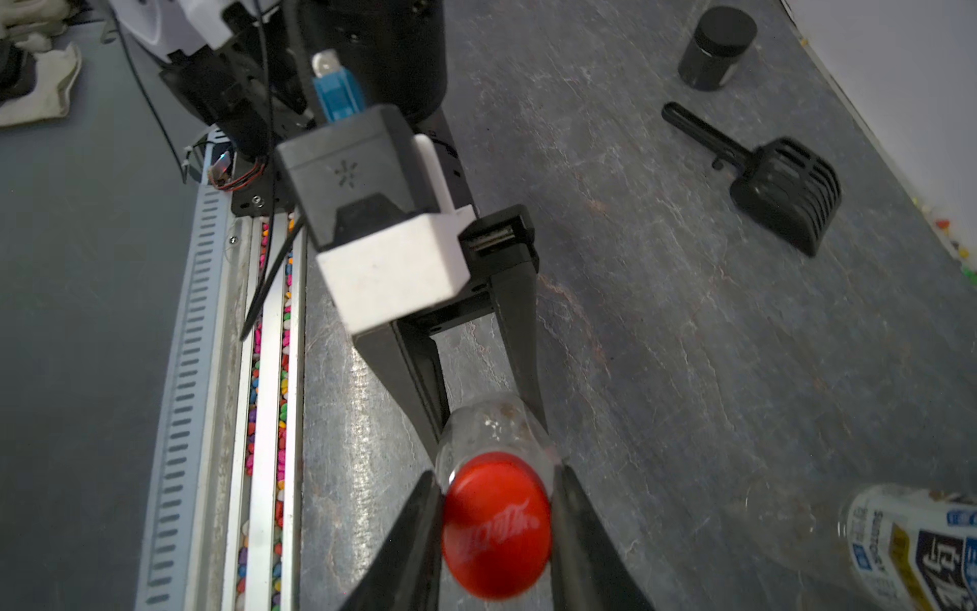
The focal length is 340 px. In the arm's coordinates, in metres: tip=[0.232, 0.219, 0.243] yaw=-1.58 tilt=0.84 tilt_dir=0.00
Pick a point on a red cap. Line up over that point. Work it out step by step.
Red cap: at (496, 534)
Spot straight below the gripper: (493, 492)
Error right in the picture ≈ 0.001 m
Error up in the picture ≈ -0.009 m
Picture right, in the arm's axes = (cos(yaw), sin(yaw)) = (cos(-1.58), sin(-1.58)) = (-0.009, -1.000)
Picture up, in the arm's axes = (-sin(yaw), cos(yaw)) = (1.000, -0.009)
Move = error right * picture right + error up * picture up = 0.001 * (-0.009, -1.000) + (-0.009) * (1.000, -0.009) = (-0.009, -0.001) m
Goal = tip + move = (0.232, 0.219) + (-0.009, -0.001) = (0.223, 0.218) m
Distance to move = sqrt((-0.009)^2 + (-0.001)^2) = 0.009 m
Lined up before moving (within 0.02 m)? 0.009 < 0.02, so yes
